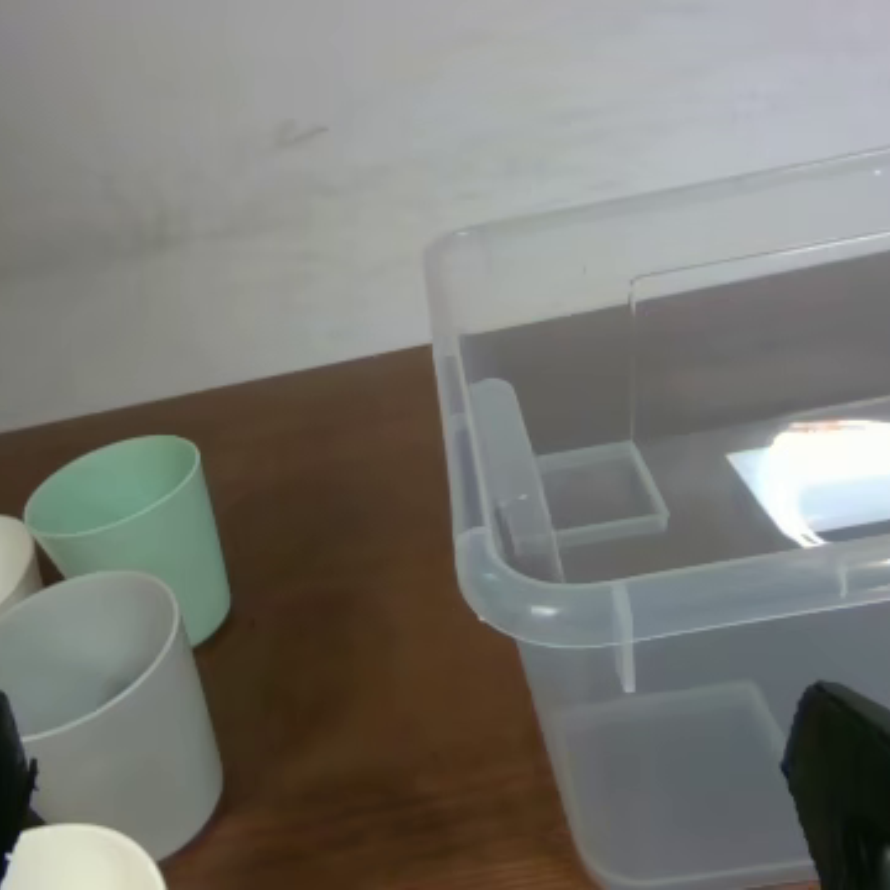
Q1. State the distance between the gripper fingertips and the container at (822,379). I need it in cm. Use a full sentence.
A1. Distance from the claw tips to the container at (822,379) is estimated at 39.4 centimetres.

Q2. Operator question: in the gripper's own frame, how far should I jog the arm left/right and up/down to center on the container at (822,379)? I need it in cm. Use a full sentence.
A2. Aligning the claw with the container at (822,379) in the gripper frame takes 21.3 centimetres to the right and 8.1 centimetres down.

